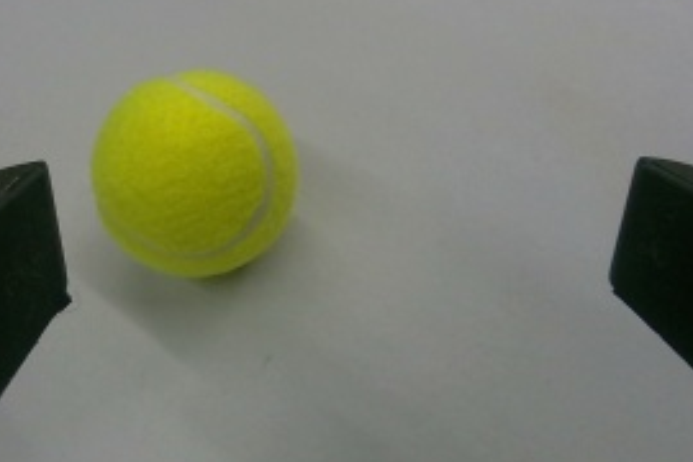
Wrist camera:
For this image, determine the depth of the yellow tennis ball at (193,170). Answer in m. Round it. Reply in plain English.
In camera coordinates, the yellow tennis ball at (193,170) has a depth of 0.15m.
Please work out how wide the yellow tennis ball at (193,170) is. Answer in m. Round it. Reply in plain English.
The span of the yellow tennis ball at (193,170) from edge to edge is 0.06m.
